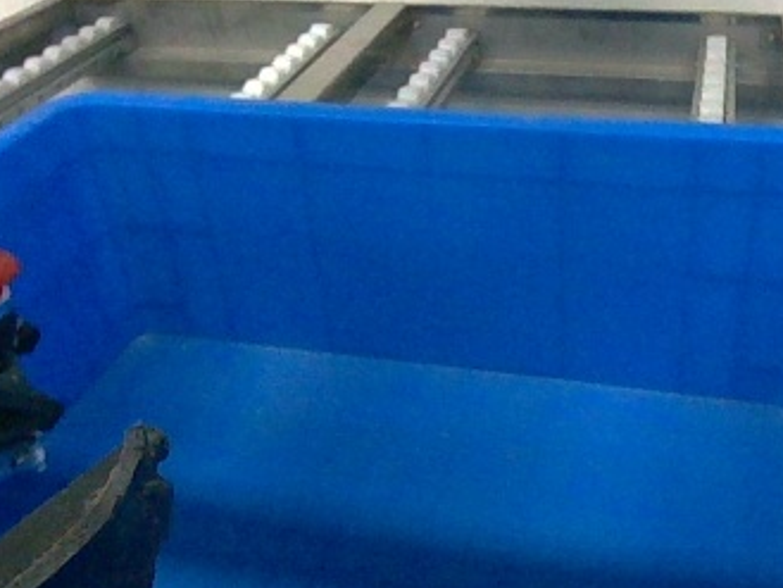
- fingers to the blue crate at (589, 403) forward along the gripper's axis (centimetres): 33.5
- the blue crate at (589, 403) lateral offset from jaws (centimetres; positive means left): -5.4
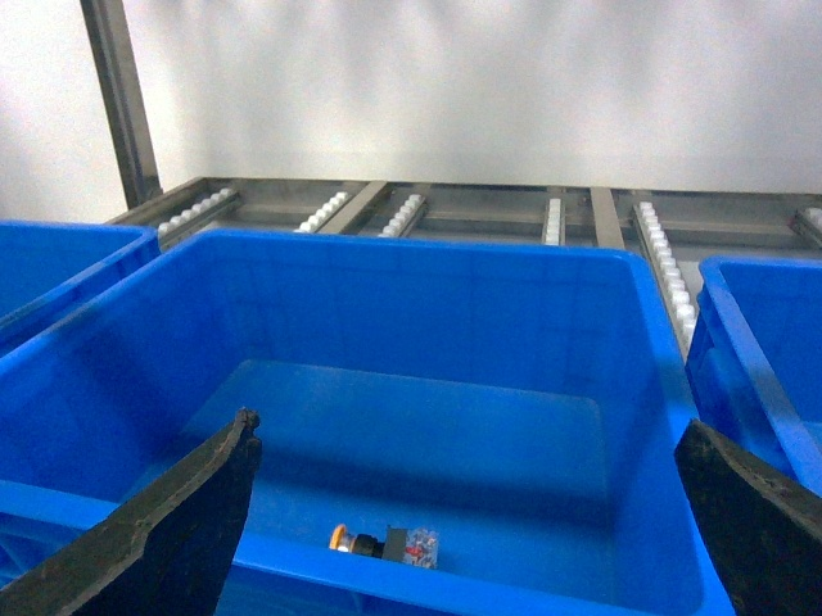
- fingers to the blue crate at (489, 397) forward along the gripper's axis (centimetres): 33.5
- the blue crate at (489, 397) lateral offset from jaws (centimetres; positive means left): -5.8
